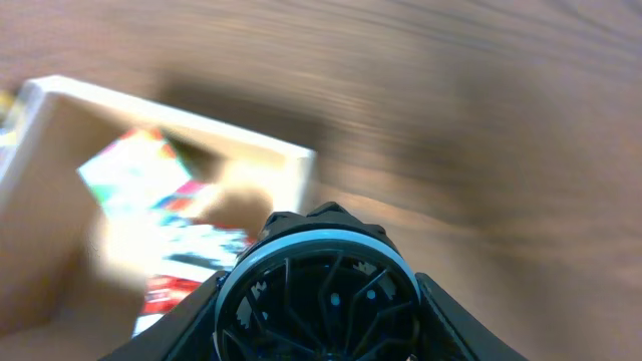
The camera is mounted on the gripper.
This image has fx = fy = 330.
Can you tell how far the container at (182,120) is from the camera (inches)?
about 8.5 inches
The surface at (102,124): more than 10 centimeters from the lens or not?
yes
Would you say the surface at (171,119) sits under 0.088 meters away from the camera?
no
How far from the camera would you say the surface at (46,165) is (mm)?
about 234 millimeters
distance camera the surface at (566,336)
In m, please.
about 0.268 meters
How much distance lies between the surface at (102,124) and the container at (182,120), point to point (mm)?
about 107 millimeters
